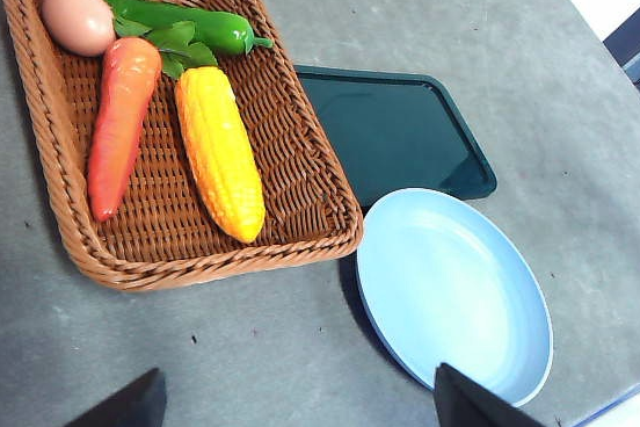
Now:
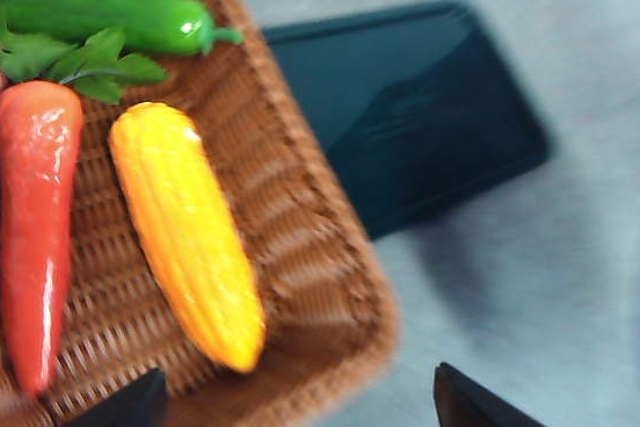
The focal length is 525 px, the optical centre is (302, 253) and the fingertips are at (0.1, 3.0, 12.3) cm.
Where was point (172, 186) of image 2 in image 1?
[216, 110]
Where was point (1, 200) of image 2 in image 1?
[100, 103]
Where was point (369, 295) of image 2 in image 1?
[345, 210]
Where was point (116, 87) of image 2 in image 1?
[181, 67]
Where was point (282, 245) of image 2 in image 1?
[285, 181]
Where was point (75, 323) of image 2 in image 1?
[131, 196]
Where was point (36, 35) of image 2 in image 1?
[139, 23]
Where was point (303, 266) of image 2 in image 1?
[299, 195]
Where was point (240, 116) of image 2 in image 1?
[265, 95]
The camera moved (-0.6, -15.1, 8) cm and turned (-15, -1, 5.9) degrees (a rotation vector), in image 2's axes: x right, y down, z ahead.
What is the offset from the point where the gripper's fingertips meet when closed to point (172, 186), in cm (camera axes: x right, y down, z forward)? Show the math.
Same point in image 1: (216, 110)
Lens distortion: small
Without the rotation = (216, 110) rotated by (15, 1, -5.9) degrees = (193, -41)
Shift in y = -41 - 186 = -227 px
Pixels from centre = -41 - 253 = -294 px
Depth = (focal length × move down - pixels from centre × move ahead) / shift = (525 × (-15.1) - (-294) × 8) / (-227) = (-7927.5 - (-2352)) / (-227) = -5575.5 / (-227) = 24.6 cm
Right of the camera = (x - centre x) × depth / focal length = (172 - 302) × 24.6 / 525 = -6.1 cm
Down from the camera = (y - centre y) × depth / focal length = (186 - 253) × 24.6 / 525 = -3.1 cm
Offset = (right, down, depth) - fingertips = (-6.1, -3.1, 24.6) - (0.1, 3.0, 12.3) = (-6.2, -6.1, 12.3) cm
Between the fingers? no
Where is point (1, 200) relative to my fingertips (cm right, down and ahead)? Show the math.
Same point in image 1: (100, 103)
Lens distortion: small
Without the rotation = (100, 103) rotated by (15, 1, -5.9) degrees = (65, -35)
Shift in y = -35 - 200 = -235 px
Pixels from centre = -35 - 253 = -288 px
Depth = (focal length × move down - pixels from centre × move ahead) / shift = (525 × (-15.1) - (-288) × 8) / (-235) = (-7927.5 - (-2304)) / (-235) = -5623.5 / (-235) = 23.9 cm
Right of the camera ≈ -13.5 cm
Down from the camera ≈ -2.4 cm
Offset = (right, down, depth) - fingertips = (-13.5, -2.4, 23.9) - (0.1, 3.0, 12.3) = (-13.6, -5.4, 11.6) cm
Between the fingers? no
